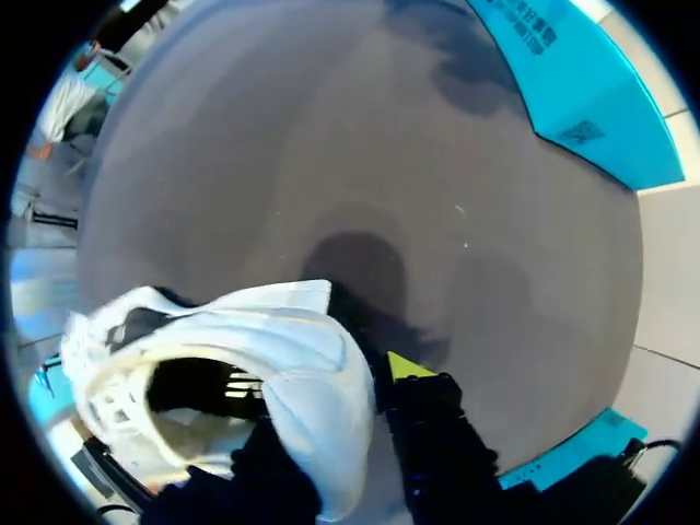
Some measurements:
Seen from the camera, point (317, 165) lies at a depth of 15 cm.
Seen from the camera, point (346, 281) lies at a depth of 15 cm.
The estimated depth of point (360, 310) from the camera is 15 cm.
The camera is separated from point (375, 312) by 15 cm.
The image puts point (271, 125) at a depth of 14 cm.
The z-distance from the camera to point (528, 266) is 16 cm.
